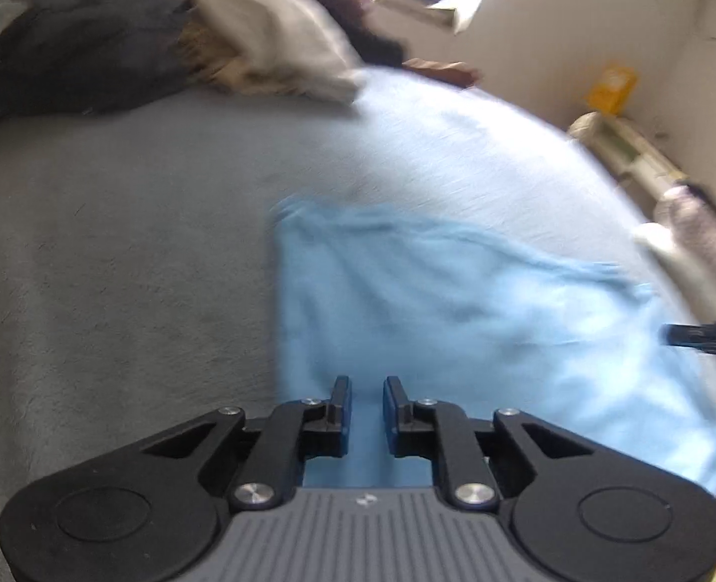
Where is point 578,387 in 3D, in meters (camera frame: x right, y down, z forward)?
(0.158, 0.070, 0.227)

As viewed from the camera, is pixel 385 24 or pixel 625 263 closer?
pixel 625 263

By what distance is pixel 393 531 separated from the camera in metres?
0.050

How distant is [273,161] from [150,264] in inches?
5.56

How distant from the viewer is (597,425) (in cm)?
20.8

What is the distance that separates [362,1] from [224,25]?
1.453 feet

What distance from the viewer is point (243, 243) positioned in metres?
0.206

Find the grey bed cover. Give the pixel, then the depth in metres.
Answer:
[111,266], 0.161 metres

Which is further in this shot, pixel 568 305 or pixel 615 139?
pixel 615 139

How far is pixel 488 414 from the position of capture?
7.16 inches

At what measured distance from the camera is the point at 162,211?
7.82 inches

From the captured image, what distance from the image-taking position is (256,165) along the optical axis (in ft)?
0.867

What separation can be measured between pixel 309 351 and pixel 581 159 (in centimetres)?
108.3

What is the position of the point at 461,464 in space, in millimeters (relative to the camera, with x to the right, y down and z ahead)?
(20, 34, 65)

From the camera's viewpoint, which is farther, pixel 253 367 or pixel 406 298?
pixel 406 298

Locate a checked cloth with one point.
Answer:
(712, 245)

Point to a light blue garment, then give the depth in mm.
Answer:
[462, 315], 219 mm

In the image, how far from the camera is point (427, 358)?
0.190m

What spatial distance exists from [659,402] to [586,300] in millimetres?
131

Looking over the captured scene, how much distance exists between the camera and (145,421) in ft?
0.405
